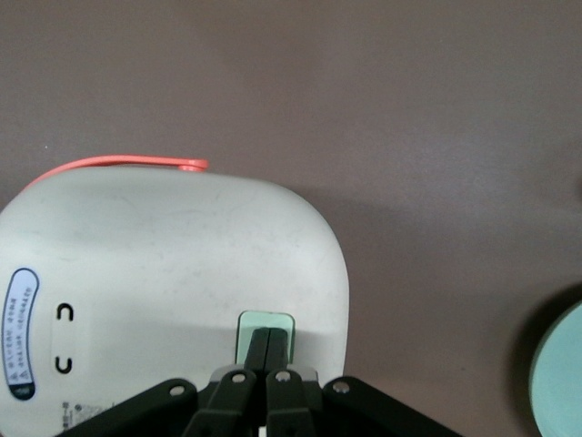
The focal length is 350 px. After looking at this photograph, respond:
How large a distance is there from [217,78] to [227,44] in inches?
1.30

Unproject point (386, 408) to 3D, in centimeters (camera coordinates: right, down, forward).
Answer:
(2.4, 5.0, 9.1)

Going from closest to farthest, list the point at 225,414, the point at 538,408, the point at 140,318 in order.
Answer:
the point at 225,414 → the point at 140,318 → the point at 538,408

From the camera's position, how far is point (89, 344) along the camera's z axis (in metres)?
0.159

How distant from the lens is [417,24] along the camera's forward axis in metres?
0.319

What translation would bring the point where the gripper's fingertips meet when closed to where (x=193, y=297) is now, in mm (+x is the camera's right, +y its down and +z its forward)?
(-36, -18, 1)

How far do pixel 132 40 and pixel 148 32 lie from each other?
17 millimetres

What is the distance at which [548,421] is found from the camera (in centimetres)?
32.8

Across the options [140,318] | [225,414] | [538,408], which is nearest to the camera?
[225,414]

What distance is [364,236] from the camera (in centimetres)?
33.6

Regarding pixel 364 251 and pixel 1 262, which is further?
pixel 364 251

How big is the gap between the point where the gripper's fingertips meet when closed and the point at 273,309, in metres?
0.013

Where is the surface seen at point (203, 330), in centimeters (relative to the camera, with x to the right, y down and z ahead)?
(-4.1, 5.0, 15.7)

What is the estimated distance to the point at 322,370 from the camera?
16.6cm

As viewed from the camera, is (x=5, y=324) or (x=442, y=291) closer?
(x=5, y=324)

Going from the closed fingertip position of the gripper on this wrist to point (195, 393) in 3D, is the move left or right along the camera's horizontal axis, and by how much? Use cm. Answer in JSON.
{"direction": "left", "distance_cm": 2.1}

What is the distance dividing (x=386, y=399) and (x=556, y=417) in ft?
1.156

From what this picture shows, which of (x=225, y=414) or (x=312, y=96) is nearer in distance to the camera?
(x=225, y=414)

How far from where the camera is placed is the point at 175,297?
156 mm

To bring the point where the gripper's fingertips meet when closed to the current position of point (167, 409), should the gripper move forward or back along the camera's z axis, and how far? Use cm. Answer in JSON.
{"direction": "back", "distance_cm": 6.0}

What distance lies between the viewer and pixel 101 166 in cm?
19.1

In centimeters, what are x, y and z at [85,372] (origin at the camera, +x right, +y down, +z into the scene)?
(-9.7, 7.1, 16.1)

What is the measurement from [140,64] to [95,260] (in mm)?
245

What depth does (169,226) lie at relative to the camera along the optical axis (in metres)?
0.158

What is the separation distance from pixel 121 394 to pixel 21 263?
0.076 m

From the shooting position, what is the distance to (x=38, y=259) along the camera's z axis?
0.519 feet

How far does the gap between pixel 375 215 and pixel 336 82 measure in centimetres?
12.9
